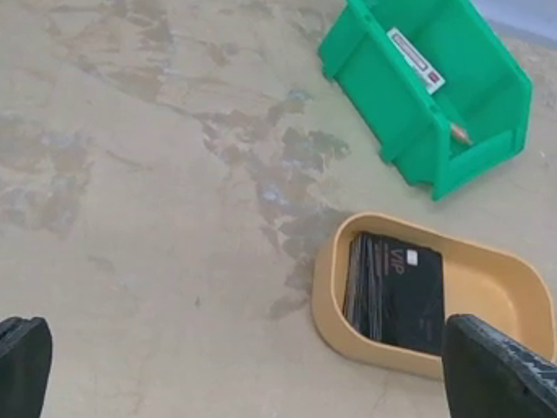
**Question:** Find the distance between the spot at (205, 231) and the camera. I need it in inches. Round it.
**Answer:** Somewhere near 20 inches.

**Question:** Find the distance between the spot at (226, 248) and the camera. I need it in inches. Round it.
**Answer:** Somewhere near 20 inches.

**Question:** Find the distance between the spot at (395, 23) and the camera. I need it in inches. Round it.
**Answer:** Somewhere near 25 inches.

